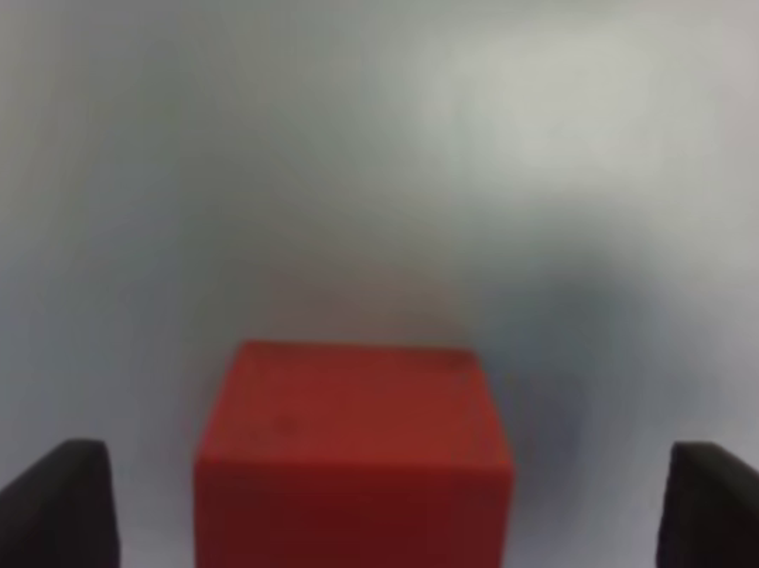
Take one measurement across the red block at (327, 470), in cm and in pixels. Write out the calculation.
Actual size ~ 4.1 cm
Opposite edges: (195, 470), (512, 470)
Size in pixels = 512 - 195 = 317 px
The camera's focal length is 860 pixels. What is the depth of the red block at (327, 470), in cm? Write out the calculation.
Depth = focal length * actual size / size in pixels = 860 * 4.1 / 317 = 11.1 cm
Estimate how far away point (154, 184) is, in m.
0.13
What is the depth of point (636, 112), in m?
0.13
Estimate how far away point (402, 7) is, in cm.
12.3
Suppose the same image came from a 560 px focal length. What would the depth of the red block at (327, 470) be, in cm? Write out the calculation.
Depth = focal length * actual size / size in pixels = 560 * 4.1 / 317 = 7.2 cm
